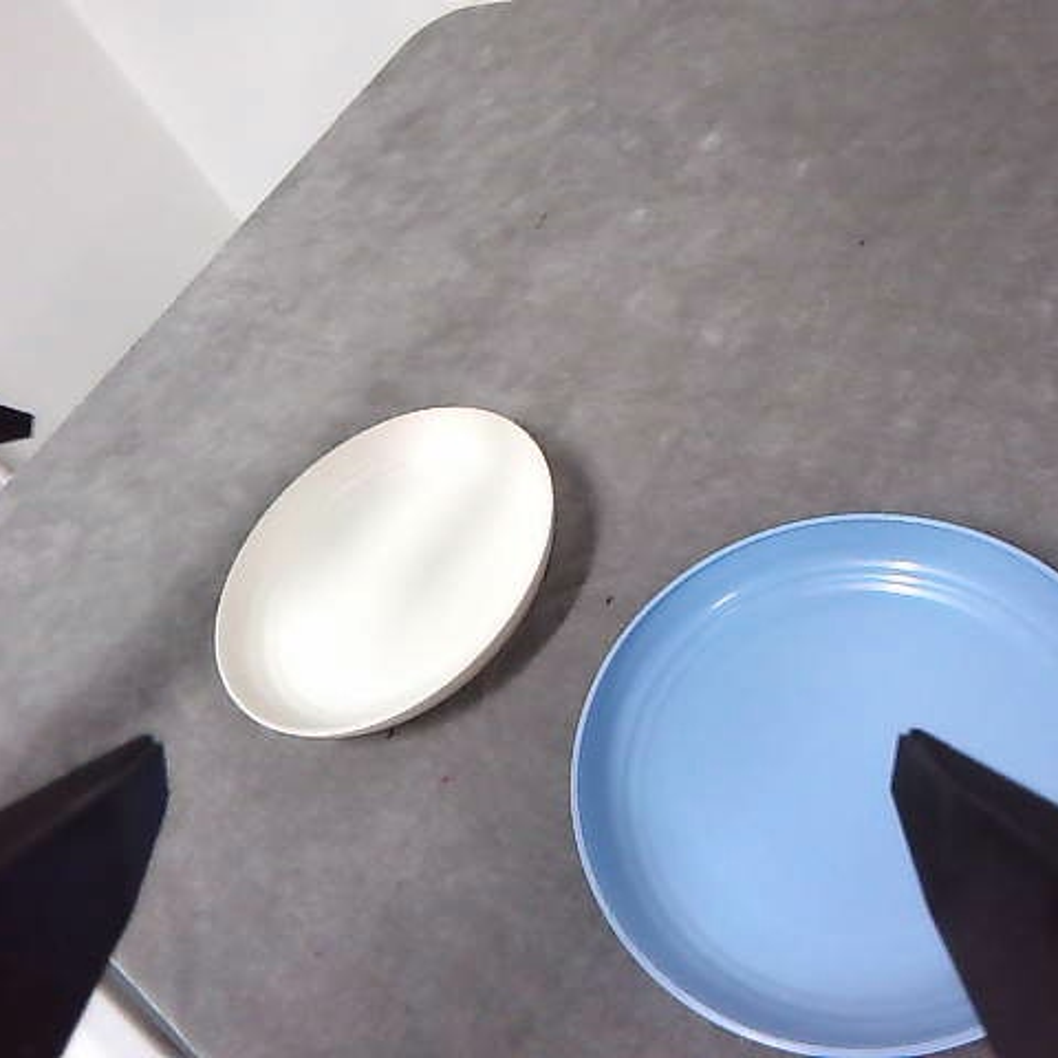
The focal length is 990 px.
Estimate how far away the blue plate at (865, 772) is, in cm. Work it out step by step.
Physical size ≈ 19.9 cm
Opposite edges: (659, 985), (1051, 569)
Size in pixels = sqrt((1051 - 659)^2 + (985 - 569)^2) = 572 px
Distance = focal length * physical size / size in pixels = 990 * 19.9 / 572 = 34.4 cm
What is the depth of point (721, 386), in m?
0.509
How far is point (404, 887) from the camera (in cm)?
41.8
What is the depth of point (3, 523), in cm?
74.3
